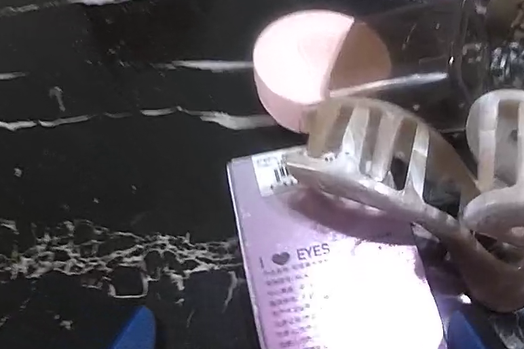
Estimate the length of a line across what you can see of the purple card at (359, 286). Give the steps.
Actual size ~ 5.0 cm
Edge pixels: (254, 312), (422, 271)
Size in pixels = sqrt((422 - 254)**2 + (312 - 271)**2) = 173 px
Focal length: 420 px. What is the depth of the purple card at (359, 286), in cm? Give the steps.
Depth = focal length * actual size / size in pixels = 420 * 5.0 / 173 = 12.1 cm
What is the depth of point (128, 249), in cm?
13.5
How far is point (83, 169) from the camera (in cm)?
14.8
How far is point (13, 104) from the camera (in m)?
0.163
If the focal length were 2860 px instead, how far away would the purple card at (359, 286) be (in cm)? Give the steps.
Depth = focal length * actual size / size in pixels = 2860 * 5.0 / 173 = 82.7 cm
